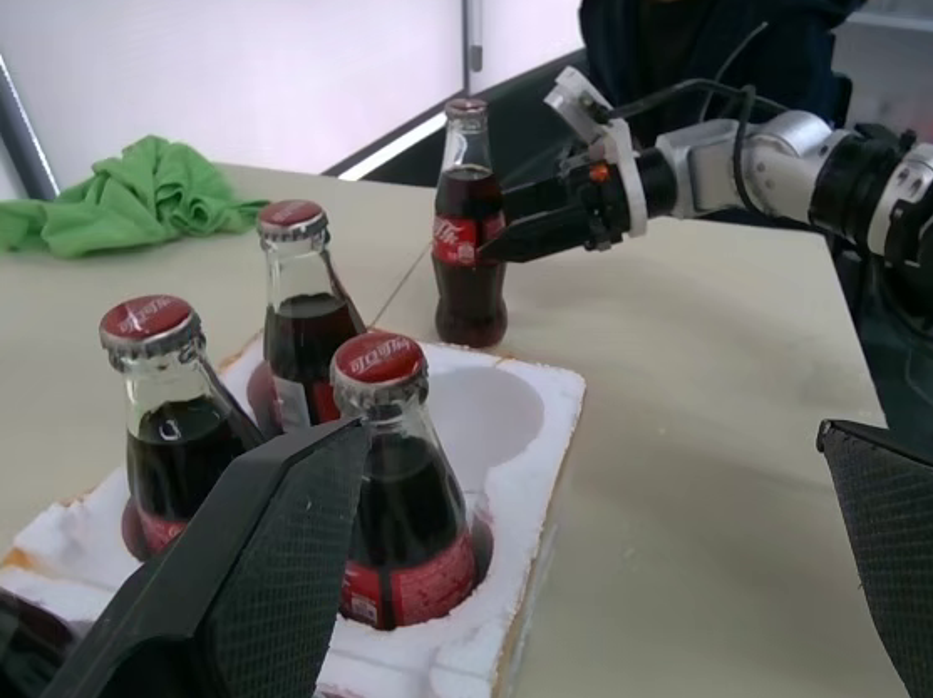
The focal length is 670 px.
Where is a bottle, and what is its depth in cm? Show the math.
Position in the image: (471, 312)
Endpoints: (435, 224), (503, 222)
Size in the image = sqrt((503 - 435)^2 + (224 - 222)^2) = 68 px
True size ≈ 4.9 cm
Distance from the camera = focal length * true size / size in the image = 670 * 4.9 / 68 = 48.3 cm
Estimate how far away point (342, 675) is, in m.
0.215
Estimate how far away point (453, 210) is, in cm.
45.2
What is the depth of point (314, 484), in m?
0.080
